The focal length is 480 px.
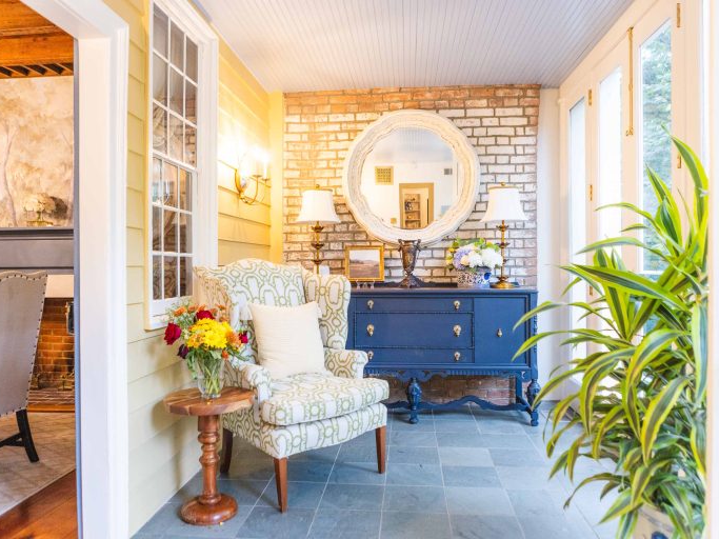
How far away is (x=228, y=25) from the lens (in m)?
2.94

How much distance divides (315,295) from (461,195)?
163 centimetres

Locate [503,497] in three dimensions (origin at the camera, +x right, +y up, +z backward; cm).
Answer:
(72, -113, -240)

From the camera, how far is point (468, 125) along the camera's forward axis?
13.0ft

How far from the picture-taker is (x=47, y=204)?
414 centimetres

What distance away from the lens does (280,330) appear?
8.71ft

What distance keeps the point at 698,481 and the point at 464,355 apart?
209 centimetres

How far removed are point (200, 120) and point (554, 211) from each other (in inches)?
111

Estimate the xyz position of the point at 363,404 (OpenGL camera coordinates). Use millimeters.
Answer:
(22, -707, -2520)

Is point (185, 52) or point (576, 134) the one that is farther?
point (576, 134)

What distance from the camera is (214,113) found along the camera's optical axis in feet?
9.60

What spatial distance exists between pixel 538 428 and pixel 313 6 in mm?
3124

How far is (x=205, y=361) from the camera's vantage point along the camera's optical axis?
221 cm

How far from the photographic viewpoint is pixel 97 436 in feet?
6.45

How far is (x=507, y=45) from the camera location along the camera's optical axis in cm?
323

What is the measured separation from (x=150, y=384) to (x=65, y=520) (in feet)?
2.32

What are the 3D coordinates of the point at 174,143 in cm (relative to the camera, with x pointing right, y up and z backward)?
(-100, 68, -260)

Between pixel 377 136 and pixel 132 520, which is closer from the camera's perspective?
pixel 132 520

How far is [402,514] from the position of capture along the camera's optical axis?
87.9 inches

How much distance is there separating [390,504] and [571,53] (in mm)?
3129

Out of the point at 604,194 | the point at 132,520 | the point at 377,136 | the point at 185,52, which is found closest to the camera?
the point at 132,520

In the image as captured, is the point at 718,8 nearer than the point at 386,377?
Yes

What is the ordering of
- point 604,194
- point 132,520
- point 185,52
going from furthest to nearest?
point 604,194
point 185,52
point 132,520
